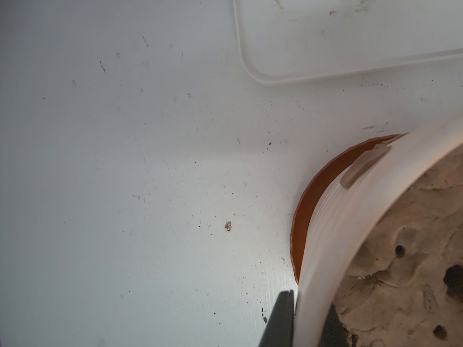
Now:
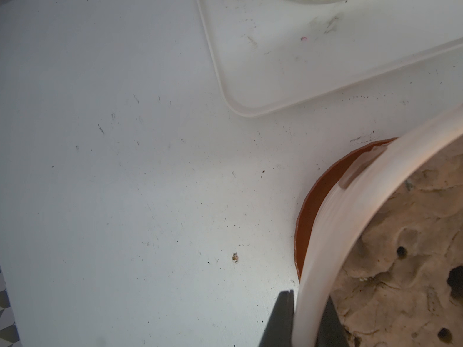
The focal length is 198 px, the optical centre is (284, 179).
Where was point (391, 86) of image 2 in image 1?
[412, 79]
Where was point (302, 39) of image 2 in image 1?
[331, 13]
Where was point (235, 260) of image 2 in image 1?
[227, 229]
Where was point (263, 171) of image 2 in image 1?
[269, 143]
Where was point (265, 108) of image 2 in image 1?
[282, 78]
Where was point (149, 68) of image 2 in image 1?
[164, 12]
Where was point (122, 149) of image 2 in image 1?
[123, 94]
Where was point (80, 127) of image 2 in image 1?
[79, 61]
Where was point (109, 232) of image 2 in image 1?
[98, 179]
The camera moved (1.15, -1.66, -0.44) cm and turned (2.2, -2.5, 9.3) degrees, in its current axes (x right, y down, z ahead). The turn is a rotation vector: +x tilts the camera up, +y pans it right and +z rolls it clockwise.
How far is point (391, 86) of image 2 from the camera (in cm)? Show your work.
In image 1: (412, 79)
Lens distortion: small, but non-square pixels can throw off triangulation
Depth: about 19.1 cm
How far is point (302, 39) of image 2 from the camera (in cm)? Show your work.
In image 1: (331, 13)
Lens distortion: small, but non-square pixels can throw off triangulation
Depth: about 19.9 cm
